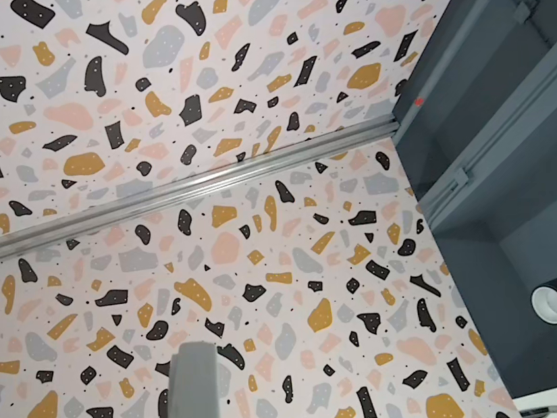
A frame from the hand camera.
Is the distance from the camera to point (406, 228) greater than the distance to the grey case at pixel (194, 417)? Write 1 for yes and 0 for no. 1
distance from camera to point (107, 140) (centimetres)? Around 67.5 centimetres.
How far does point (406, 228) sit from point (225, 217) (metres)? It comes to 0.353 metres.
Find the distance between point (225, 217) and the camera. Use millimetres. Around 865 millimetres.
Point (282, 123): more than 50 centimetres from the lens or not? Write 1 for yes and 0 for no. 1
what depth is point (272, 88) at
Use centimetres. Roughly 77.0 centimetres from the viewpoint.
